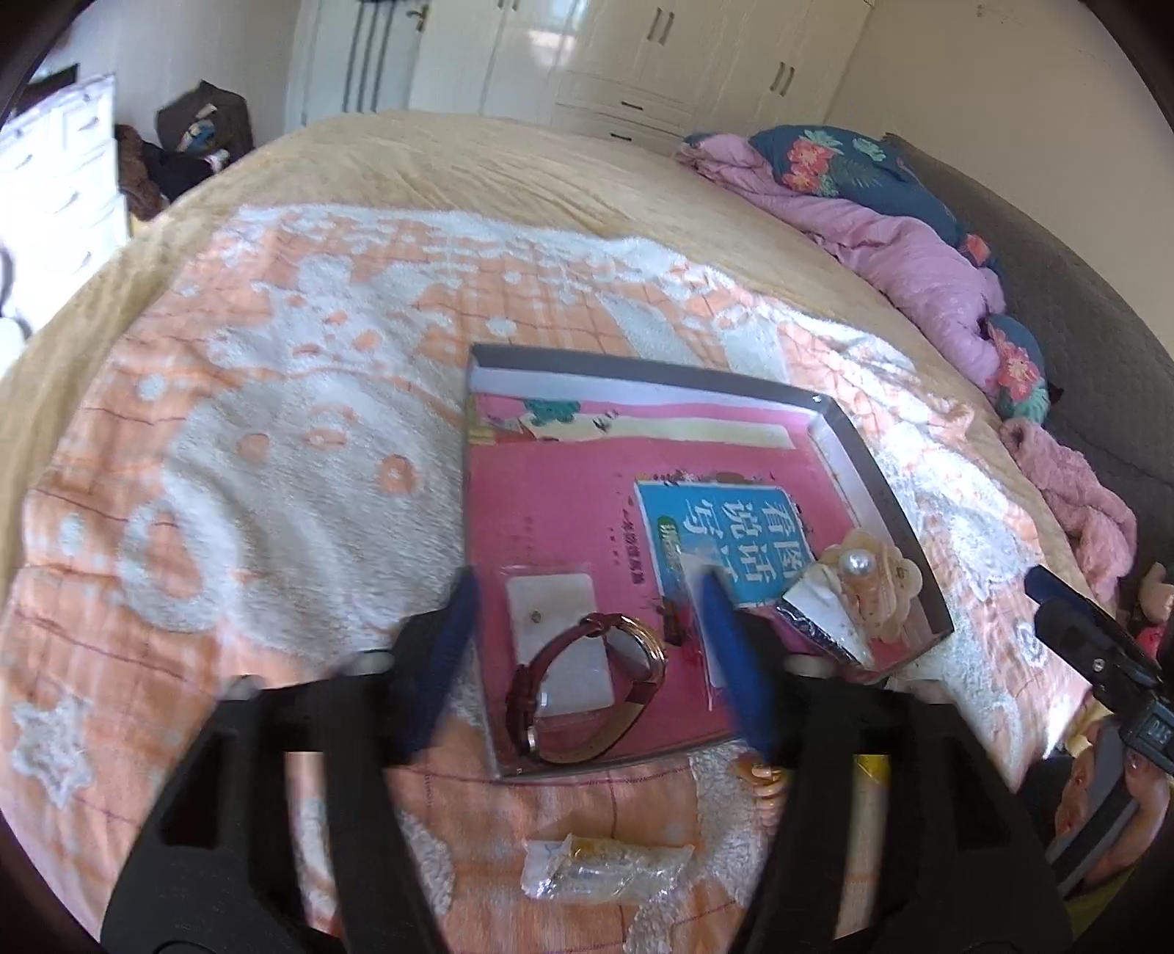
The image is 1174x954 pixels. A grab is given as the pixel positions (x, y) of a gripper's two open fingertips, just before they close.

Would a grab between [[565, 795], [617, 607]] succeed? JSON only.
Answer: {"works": true}

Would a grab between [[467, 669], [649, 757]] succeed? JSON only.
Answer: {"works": false, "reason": "finger_hits_object"}

